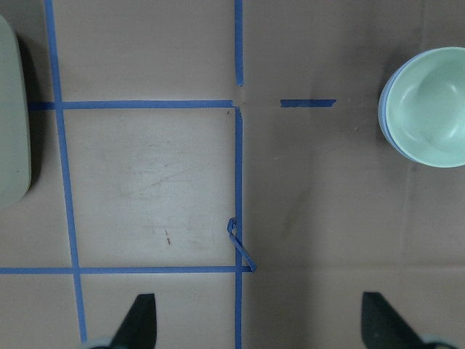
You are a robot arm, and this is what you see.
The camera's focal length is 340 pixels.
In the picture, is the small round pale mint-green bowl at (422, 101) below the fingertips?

No.

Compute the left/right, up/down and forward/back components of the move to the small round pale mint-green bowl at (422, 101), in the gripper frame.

Right: 23.5 cm / up: 12.5 cm / forward: 29.4 cm.

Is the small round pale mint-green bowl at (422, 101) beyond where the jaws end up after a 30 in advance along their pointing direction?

No.

